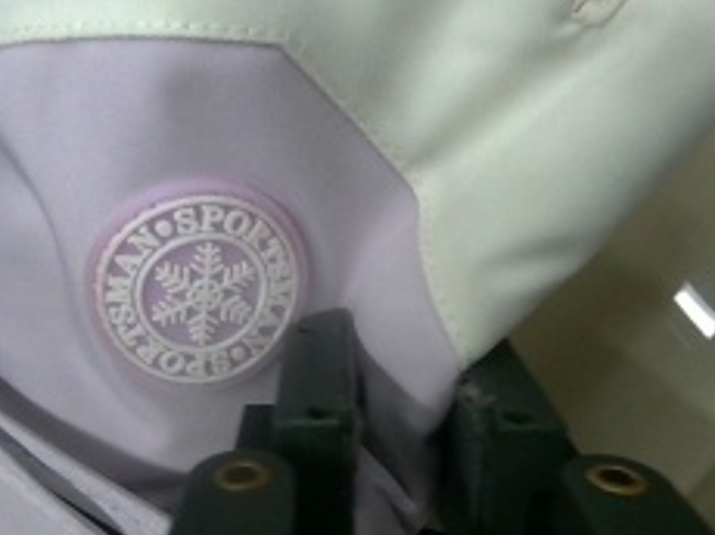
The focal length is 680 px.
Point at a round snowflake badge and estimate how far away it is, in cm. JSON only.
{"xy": [197, 269], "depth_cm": 8.5}
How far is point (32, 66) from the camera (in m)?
0.079
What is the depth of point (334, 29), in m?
0.080
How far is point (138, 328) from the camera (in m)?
0.086
